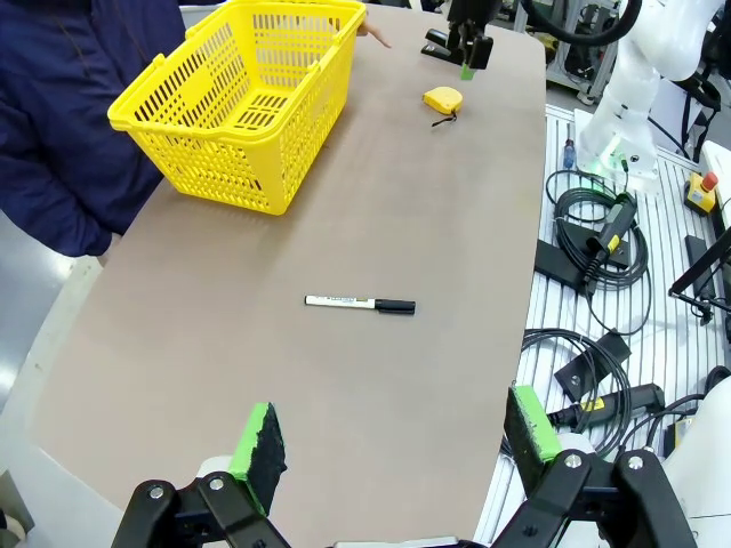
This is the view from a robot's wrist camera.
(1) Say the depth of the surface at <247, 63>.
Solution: 26in
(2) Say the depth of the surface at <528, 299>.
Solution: 20in
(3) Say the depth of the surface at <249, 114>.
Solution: 27in
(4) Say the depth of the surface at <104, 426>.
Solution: 17in
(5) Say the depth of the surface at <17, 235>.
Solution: 67in
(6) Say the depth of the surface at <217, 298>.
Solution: 20in
